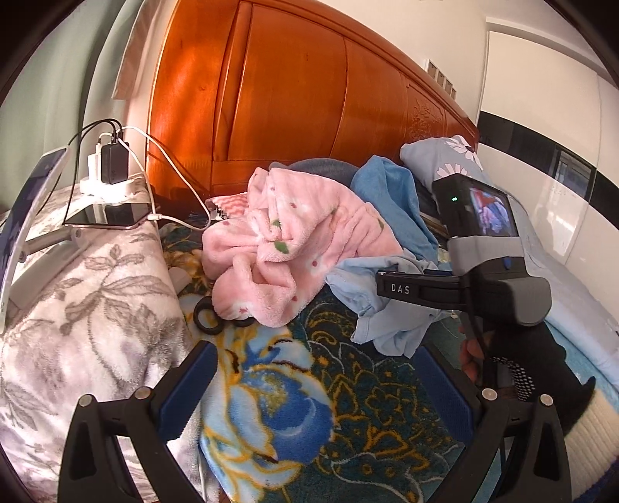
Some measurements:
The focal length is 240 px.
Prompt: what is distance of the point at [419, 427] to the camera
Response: 17.0 centimeters.

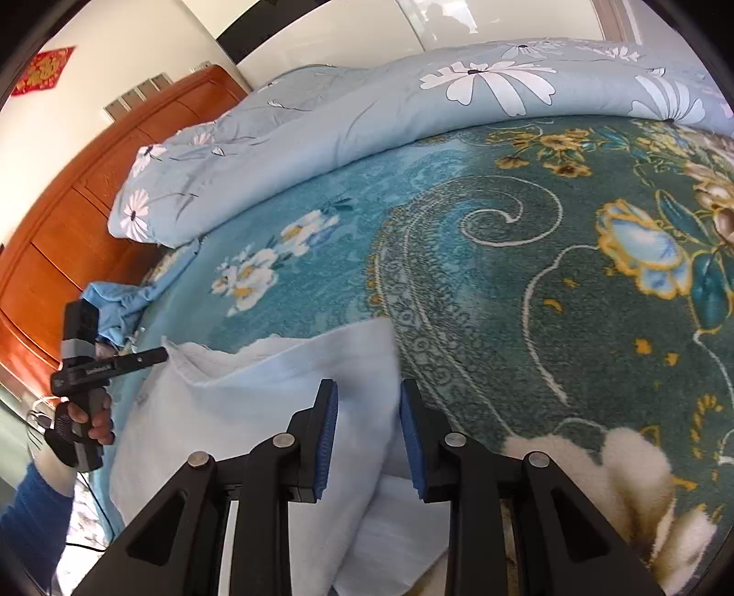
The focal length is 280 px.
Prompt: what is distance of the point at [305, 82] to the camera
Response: 86.2 centimeters.

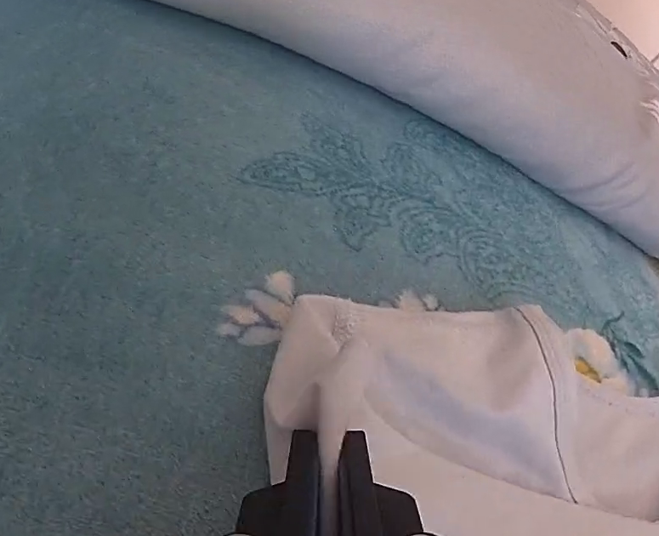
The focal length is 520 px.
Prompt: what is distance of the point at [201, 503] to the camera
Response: 11.9 centimeters.

